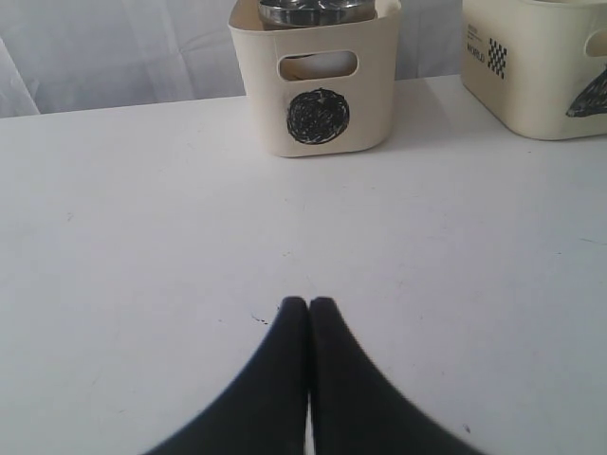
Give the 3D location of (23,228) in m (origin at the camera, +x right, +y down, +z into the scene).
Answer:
(-0.274, 0.022, 0.464)

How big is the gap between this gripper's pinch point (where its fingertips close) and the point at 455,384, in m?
0.196

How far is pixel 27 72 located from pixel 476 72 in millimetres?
684

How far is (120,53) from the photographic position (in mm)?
744

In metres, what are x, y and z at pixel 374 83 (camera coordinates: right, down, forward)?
(0.073, -0.123, 0.471)

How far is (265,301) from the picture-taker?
1.139 ft

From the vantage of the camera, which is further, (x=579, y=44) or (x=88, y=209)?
(x=88, y=209)

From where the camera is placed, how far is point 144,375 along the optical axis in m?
0.303

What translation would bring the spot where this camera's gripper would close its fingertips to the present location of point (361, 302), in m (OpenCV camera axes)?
(0.042, 0.038, 0.218)

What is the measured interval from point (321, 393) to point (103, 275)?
1.175 ft

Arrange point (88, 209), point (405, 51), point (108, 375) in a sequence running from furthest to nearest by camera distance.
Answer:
point (405, 51) → point (88, 209) → point (108, 375)

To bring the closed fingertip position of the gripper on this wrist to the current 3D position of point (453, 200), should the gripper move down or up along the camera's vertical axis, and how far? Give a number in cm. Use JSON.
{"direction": "up", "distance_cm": 3.7}

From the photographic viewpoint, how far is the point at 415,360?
0.962ft

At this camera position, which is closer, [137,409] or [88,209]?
[137,409]

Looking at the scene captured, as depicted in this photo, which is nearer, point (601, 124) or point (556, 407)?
point (556, 407)

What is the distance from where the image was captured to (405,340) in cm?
30.6

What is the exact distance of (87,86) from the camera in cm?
77.4

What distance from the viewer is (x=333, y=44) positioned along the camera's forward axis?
17.21 inches

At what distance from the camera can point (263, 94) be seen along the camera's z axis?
477 millimetres

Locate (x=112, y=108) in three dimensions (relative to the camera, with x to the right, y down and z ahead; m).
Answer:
(-0.291, -0.150, 0.721)

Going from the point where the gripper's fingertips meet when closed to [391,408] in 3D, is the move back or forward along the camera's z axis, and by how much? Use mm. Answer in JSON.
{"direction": "back", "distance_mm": 49}

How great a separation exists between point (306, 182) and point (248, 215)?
0.077 m

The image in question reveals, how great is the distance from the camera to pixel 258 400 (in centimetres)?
7.3

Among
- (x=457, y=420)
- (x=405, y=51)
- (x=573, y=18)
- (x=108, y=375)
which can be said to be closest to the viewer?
(x=457, y=420)

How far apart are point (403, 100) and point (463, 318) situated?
39.4 centimetres

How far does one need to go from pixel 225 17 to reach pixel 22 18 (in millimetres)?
308

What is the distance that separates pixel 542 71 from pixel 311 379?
18.12 inches
